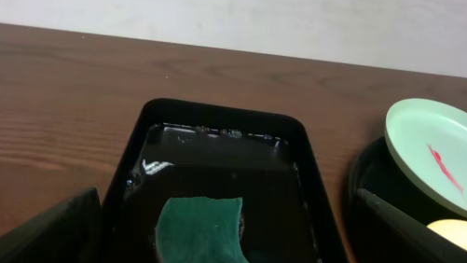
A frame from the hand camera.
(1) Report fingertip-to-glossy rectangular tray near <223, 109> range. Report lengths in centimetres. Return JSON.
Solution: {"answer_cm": 25.1}
